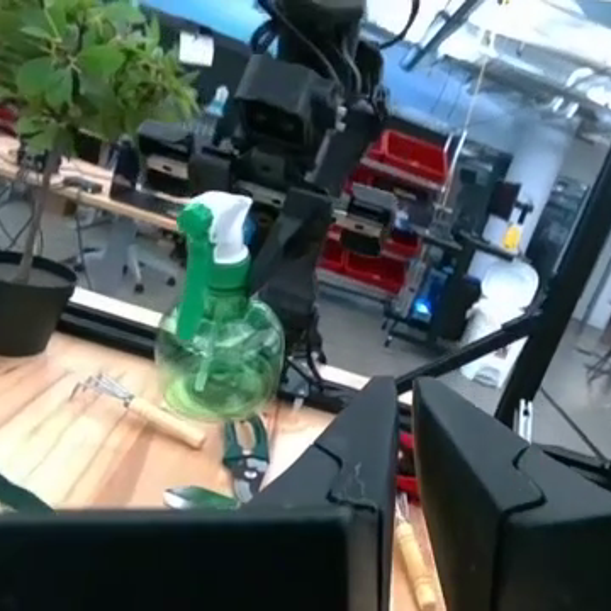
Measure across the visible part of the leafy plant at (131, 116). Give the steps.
Physical span ~ 19.9 cm
Edge pixels: (21, 138), (196, 104)
Span in pixels = sqrt((196 - 21)**2 + (138 - 104)**2) = 178 px
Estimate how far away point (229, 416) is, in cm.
37.1
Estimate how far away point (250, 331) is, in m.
0.362
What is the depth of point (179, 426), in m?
0.604
